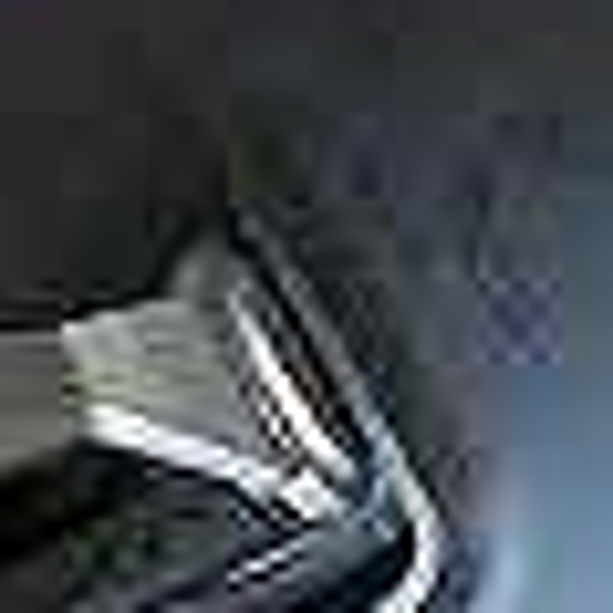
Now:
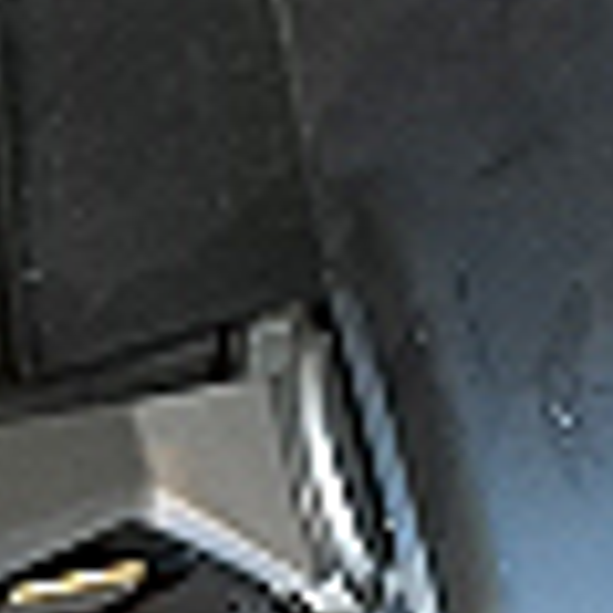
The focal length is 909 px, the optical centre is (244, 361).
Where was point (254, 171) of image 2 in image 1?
[151, 139]
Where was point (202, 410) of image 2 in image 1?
[131, 327]
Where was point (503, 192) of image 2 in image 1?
[382, 86]
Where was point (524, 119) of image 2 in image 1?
[384, 14]
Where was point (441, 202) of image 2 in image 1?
[327, 112]
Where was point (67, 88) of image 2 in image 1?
out of view
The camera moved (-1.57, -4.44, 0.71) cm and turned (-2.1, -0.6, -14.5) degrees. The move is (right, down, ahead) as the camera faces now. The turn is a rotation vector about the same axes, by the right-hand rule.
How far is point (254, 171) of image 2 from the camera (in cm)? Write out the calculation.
Same point in image 1: (151, 139)
Lens distortion: small
Without the rotation = (151, 139) rotated by (2.1, 0.6, 14.5) degrees = (223, 89)
Parallax in y = 89 − 171 = -82 px
Pixels from centre = 89 − 361 = -272 px
Depth = (focal length × move down − pixels from centre × move ahead) / parallax = (909 × (-4.44) − (-272) × 0.71) / (-82) = (-4035.96 − (-193.12)) / (-82) = -3842.84 / (-82) = 46.9 cm
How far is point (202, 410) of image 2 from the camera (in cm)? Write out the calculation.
Same point in image 1: (131, 327)
Lens distortion: small
Without the rotation = (131, 327) rotated by (2.1, 0.6, 14.5) degrees = (157, 268)
Parallax in y = 268 − 410 = -142 px
Pixels from centre = 268 − 361 = -93 px
Depth = (focal length × move down − pixels from centre × move ahead) / parallax = (909 × (-4.44) − (-93) × 0.71) / (-142) = (-4035.96 − (-66.03)) / (-142) = -3969.93 / (-142) = 28.0 cm
